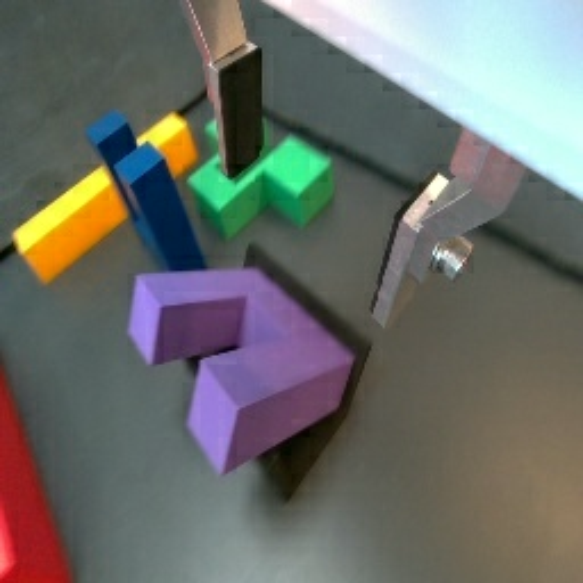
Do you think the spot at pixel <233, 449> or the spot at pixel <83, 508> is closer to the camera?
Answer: the spot at pixel <233, 449>
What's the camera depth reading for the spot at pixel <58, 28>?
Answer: 437 millimetres
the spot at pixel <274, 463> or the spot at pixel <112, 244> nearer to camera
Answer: the spot at pixel <274, 463>
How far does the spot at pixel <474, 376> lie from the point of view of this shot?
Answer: 241 millimetres
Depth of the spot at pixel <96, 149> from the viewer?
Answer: 299 millimetres
